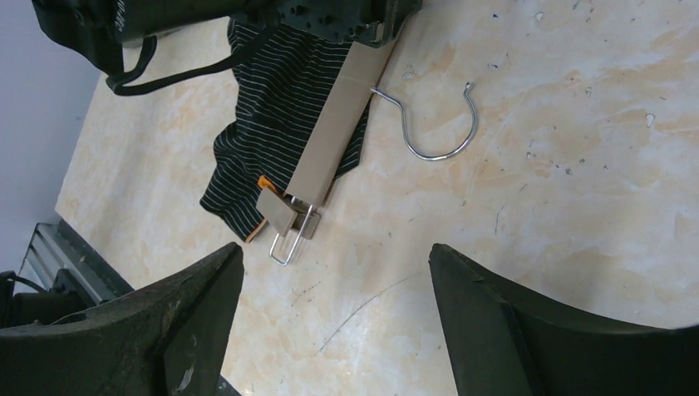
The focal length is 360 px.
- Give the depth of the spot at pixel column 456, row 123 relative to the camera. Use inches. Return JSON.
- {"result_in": 9}
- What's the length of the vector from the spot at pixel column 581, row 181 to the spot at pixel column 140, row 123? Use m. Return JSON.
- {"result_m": 0.53}
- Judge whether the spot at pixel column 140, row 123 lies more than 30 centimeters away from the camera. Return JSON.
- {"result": true}
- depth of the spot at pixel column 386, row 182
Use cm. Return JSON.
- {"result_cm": 24}
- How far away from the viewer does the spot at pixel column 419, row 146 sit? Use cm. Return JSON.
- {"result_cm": 23}
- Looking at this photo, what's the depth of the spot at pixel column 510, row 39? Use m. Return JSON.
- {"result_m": 0.21}
